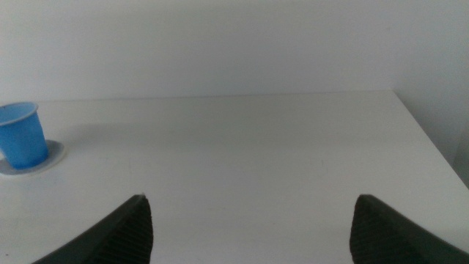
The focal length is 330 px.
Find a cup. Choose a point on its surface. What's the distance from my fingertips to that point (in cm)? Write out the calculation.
Where the fingertips would meet: pixel (250, 223), depth ≈ 11.9 cm
Cup: pixel (23, 147), depth ≈ 44.9 cm
Ahead = object depth − fingertip depth = 44.9 − 11.9 = 33.0 cm
Right of the fingertips ≈ -28.5 cm
Down from the fingertips ≈ -1.4 cm
Straight-line distance = √(ahead² + right² + down²) = √(33.0² + (-28.5)² + (-1.4)²) = 43.6 cm
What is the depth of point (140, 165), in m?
0.457
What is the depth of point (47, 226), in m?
0.366
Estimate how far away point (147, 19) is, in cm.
59.2
